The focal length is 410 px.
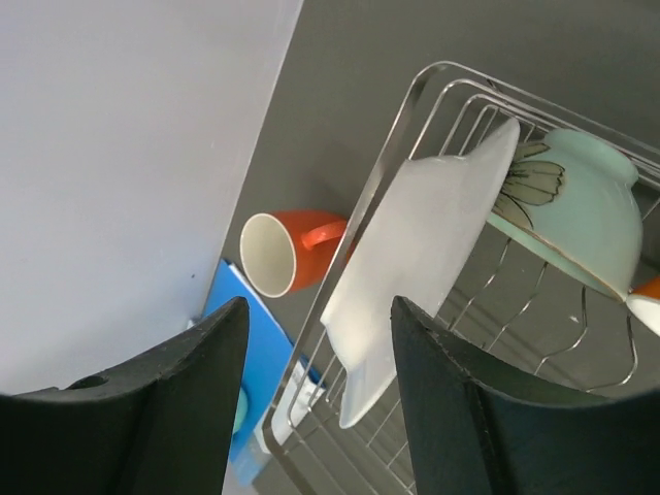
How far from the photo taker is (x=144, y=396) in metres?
0.066

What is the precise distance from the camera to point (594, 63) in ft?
0.906

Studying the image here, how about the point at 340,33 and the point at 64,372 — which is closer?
the point at 340,33

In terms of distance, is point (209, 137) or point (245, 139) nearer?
point (209, 137)

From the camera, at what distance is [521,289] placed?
0.334m

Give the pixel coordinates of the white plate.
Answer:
[423, 258]

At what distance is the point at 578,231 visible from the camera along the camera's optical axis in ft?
0.676

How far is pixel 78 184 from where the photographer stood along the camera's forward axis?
40.9 cm

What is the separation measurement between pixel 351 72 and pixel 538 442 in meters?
0.417

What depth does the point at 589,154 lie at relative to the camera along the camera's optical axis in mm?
234

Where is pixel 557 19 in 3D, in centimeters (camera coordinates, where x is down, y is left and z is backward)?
(-16.6, -16.3, -28.6)

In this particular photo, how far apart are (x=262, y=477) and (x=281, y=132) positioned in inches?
21.51

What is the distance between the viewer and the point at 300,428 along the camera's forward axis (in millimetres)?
565

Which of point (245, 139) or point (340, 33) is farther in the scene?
point (245, 139)

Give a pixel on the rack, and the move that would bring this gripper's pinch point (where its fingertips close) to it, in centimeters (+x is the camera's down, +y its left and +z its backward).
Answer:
[392, 156], offset (-11.1, -6.3, -23.7)

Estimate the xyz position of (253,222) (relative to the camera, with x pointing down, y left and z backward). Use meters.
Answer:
(-0.028, 0.076, -0.401)

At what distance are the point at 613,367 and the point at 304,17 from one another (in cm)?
44.3

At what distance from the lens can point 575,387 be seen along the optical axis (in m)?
0.318

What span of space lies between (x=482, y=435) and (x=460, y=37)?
0.351m
